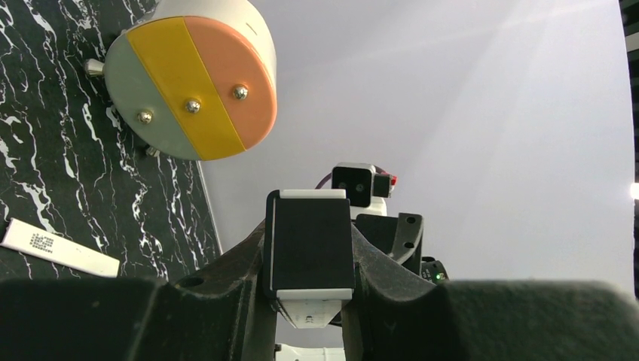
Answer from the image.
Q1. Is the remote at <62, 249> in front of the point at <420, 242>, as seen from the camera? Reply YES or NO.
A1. NO

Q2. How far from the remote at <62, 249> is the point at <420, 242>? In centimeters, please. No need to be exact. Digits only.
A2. 39

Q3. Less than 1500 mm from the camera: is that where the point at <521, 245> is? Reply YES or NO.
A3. YES

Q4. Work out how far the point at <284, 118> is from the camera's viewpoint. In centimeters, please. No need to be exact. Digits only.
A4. 78

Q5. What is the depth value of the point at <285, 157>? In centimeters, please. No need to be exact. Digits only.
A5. 80

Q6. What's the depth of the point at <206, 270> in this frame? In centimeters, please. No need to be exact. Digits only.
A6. 8

